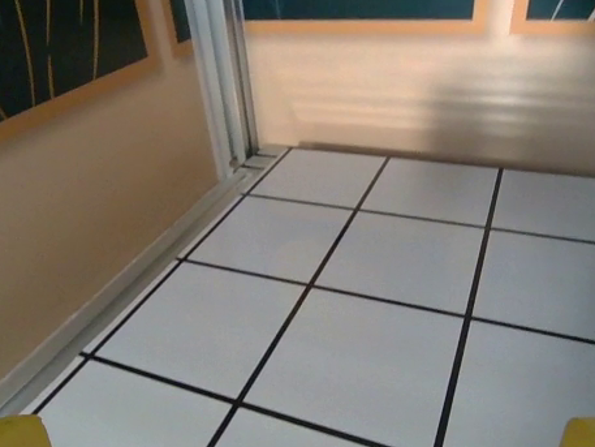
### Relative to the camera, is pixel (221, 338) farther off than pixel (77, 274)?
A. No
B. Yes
A

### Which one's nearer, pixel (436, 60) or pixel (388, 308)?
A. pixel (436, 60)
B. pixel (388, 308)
B

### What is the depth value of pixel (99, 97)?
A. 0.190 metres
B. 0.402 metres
B

